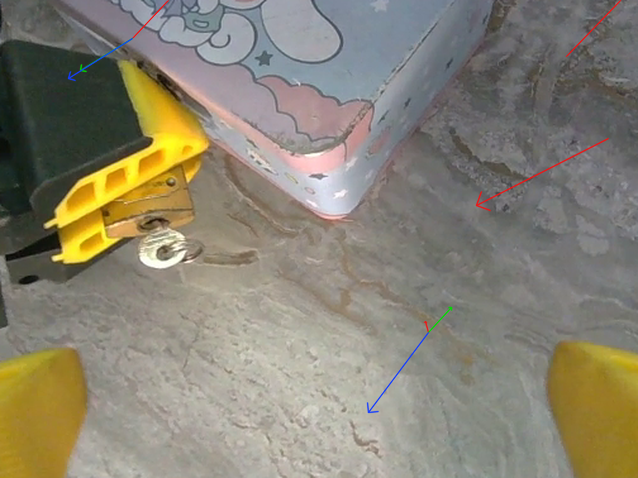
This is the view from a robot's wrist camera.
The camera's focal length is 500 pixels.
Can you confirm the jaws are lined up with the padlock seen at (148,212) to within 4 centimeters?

Nope.

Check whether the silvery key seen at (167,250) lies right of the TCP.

Nope.

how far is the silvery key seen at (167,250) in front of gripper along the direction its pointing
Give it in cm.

7.1

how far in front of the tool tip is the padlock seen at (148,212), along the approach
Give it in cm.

7.5

